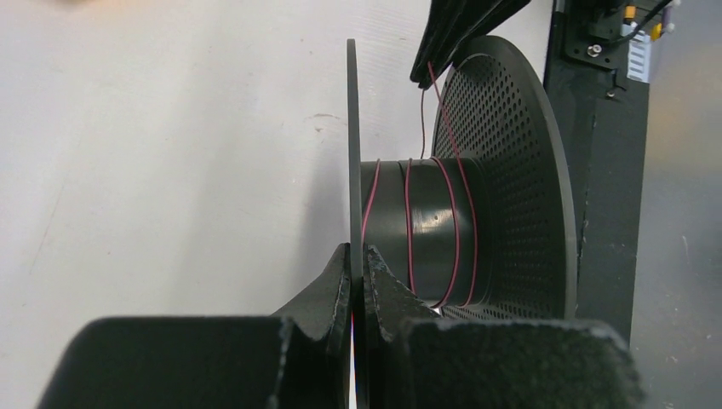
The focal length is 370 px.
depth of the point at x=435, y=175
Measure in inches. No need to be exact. 7
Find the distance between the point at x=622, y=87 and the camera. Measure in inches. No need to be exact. 17
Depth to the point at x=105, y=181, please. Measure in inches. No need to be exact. 13
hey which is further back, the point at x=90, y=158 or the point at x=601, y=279 point at x=601, y=279
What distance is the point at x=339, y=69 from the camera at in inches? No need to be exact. 15
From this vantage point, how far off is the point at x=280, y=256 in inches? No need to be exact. 14
